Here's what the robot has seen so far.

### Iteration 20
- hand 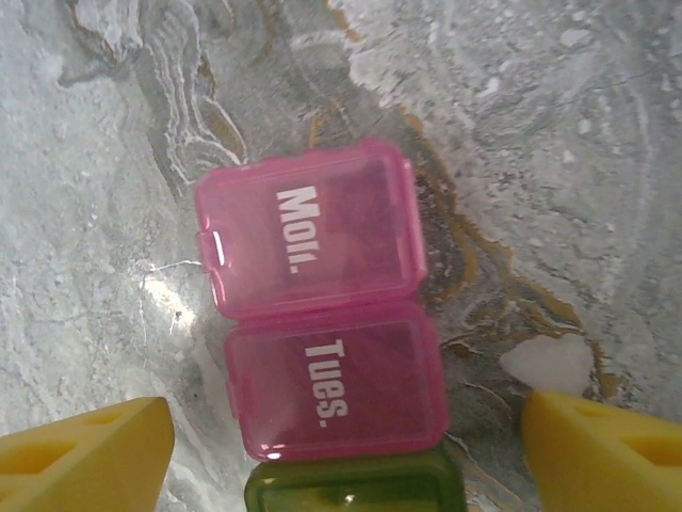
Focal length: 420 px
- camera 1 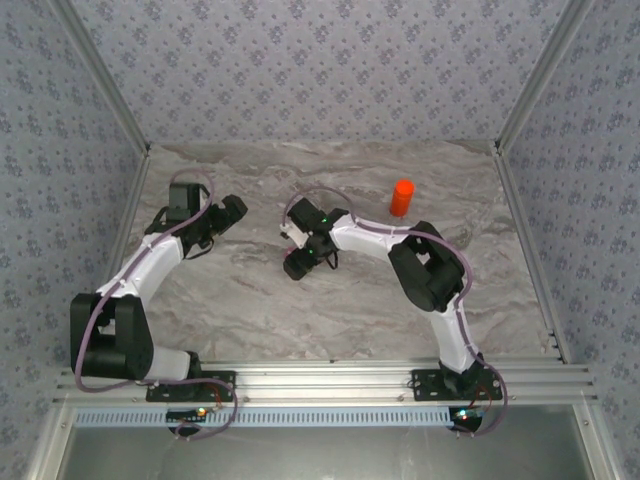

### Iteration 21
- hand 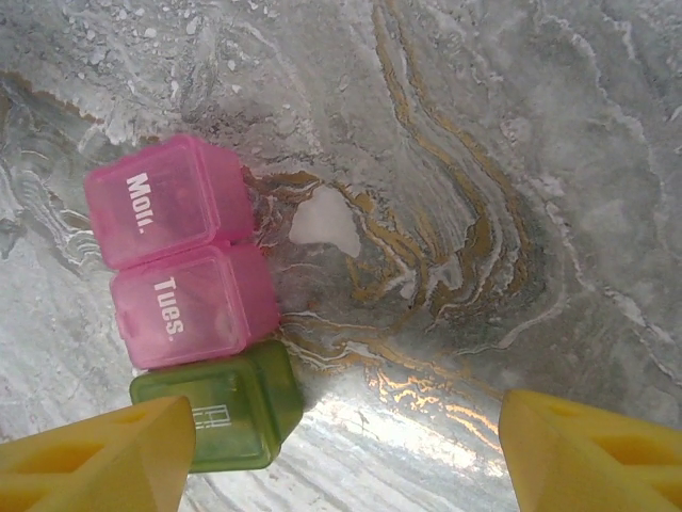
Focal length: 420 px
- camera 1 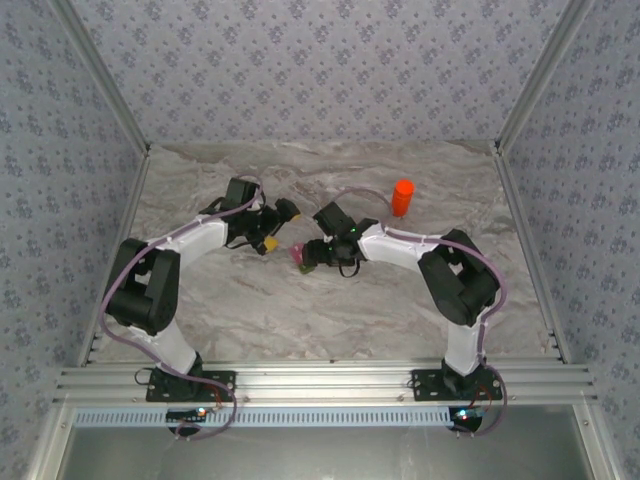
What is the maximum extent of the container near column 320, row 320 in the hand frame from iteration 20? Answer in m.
0.041
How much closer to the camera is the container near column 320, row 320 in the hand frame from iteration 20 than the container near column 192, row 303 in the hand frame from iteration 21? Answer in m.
0.031
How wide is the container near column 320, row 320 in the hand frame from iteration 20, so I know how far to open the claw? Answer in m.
0.028
